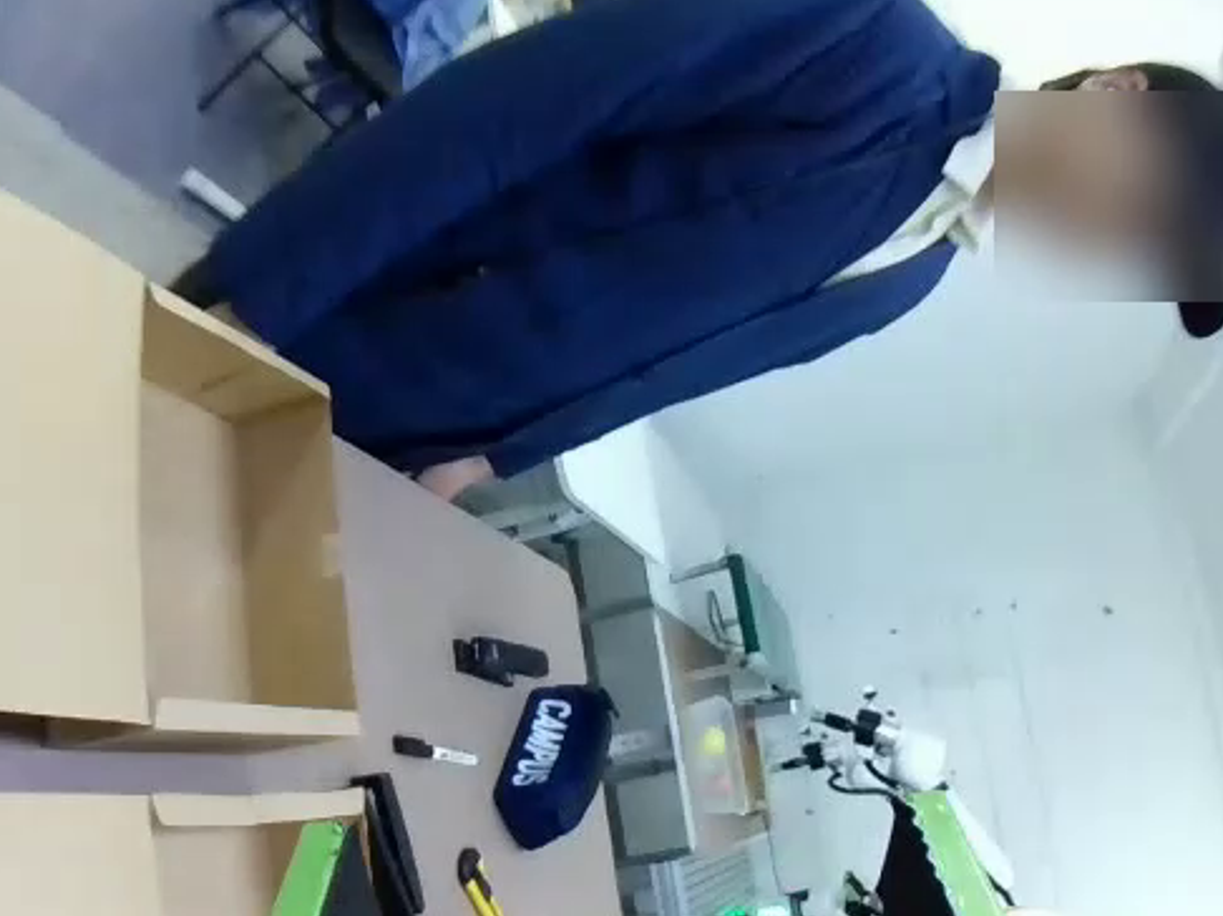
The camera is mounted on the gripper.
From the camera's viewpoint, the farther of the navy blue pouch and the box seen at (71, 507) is the navy blue pouch.
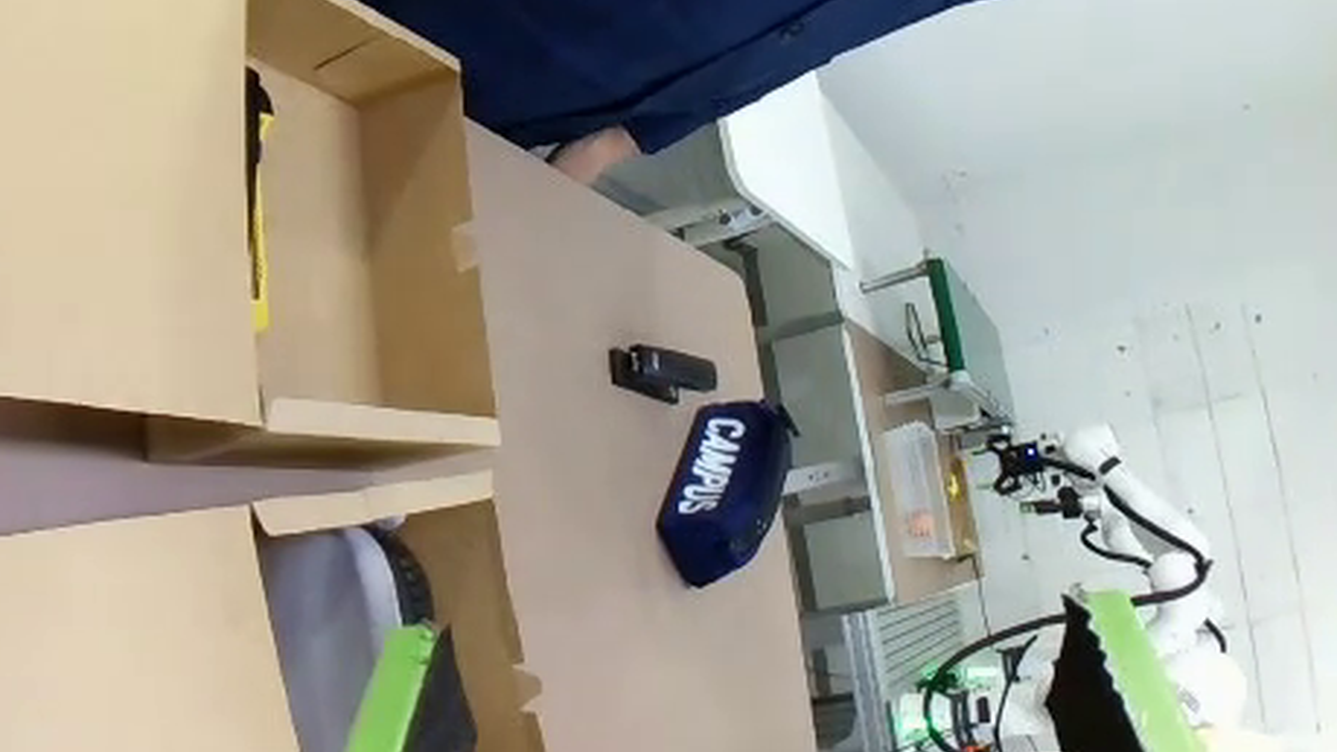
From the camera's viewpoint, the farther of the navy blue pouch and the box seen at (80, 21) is the navy blue pouch.
